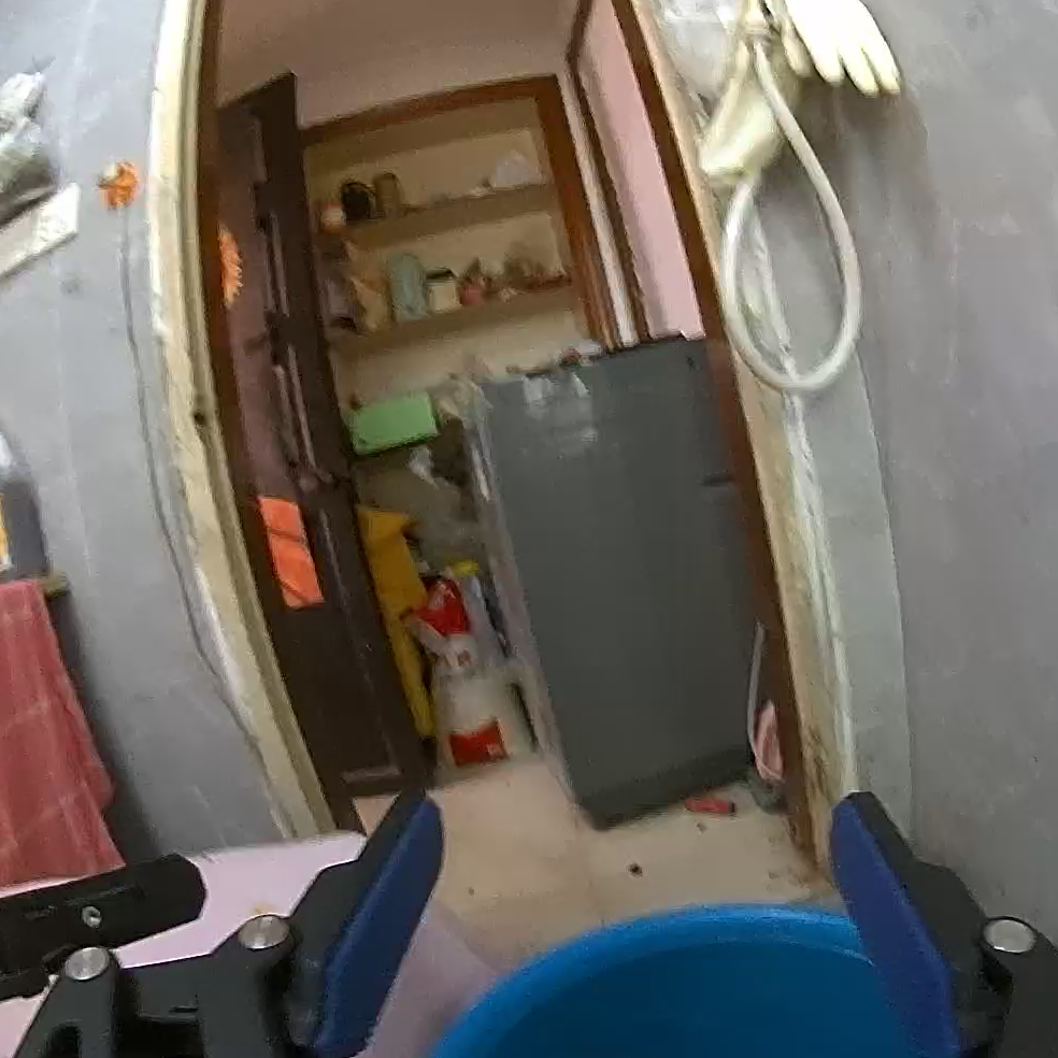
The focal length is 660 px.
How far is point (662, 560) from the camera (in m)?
1.167
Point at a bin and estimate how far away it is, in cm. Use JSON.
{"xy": [634, 1039], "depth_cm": 35.2}
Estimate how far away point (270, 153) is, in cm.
121.7
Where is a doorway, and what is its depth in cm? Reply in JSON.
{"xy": [419, 447], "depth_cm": 167.3}
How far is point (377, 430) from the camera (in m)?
1.691
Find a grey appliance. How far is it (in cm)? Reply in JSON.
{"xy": [634, 576], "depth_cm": 116.0}
